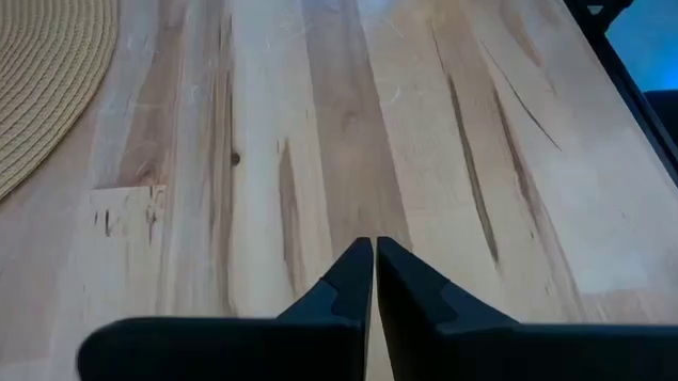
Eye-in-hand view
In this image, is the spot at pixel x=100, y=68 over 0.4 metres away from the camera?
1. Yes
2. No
2
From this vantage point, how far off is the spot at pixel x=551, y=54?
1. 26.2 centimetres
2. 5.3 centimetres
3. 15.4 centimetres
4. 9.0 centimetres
1
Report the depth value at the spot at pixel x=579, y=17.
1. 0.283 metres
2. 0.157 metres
1
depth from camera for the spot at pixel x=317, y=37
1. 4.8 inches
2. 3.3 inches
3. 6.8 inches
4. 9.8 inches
4
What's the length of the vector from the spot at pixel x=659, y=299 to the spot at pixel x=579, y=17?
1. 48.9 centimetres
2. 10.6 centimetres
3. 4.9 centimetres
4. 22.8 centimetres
4
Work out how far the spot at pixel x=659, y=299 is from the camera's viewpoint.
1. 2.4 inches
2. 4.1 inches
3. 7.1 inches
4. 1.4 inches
3
